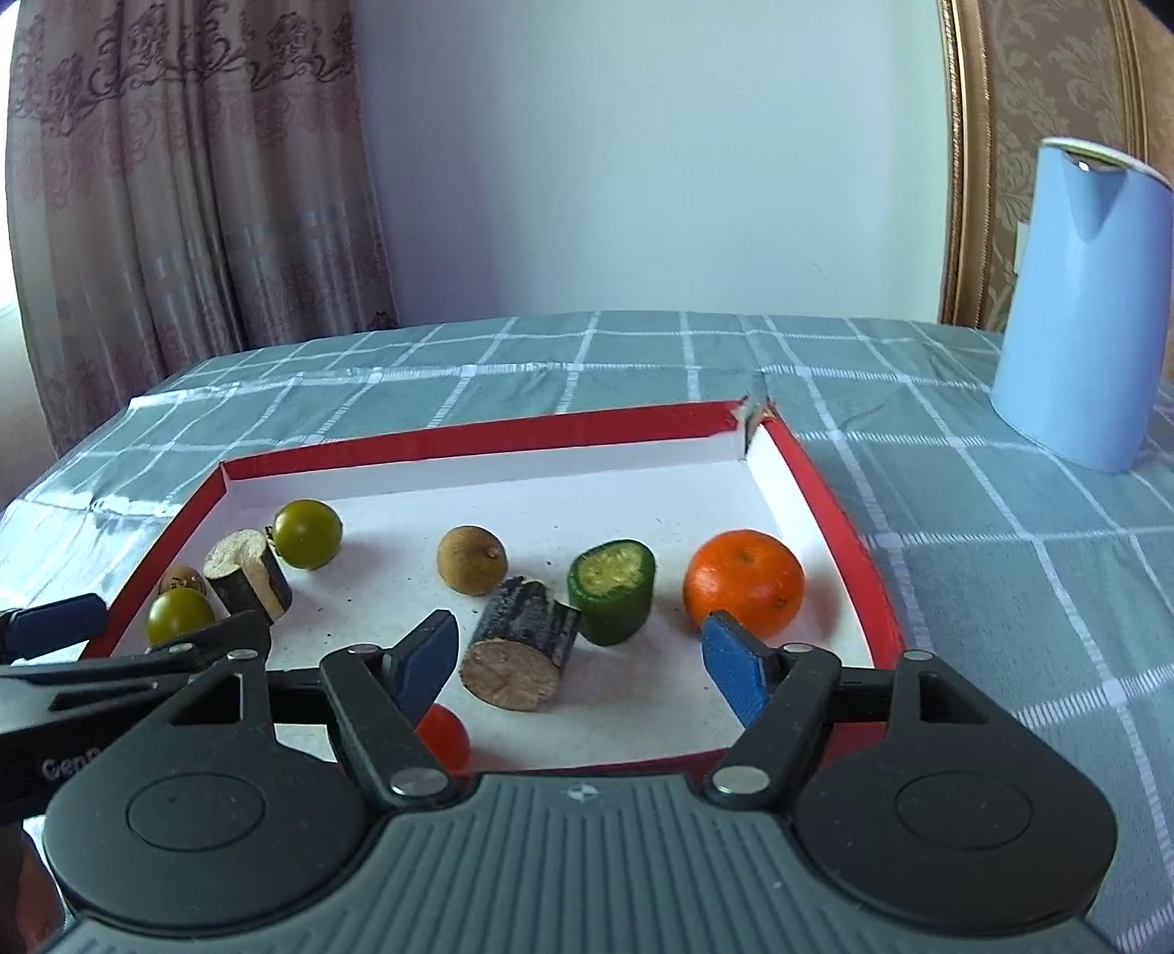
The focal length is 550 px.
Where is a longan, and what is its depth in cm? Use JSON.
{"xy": [473, 559], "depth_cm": 21.6}
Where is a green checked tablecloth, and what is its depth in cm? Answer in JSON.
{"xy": [990, 549], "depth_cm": 21.7}
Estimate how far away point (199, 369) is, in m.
0.608
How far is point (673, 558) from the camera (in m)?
0.237
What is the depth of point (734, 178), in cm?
85.1
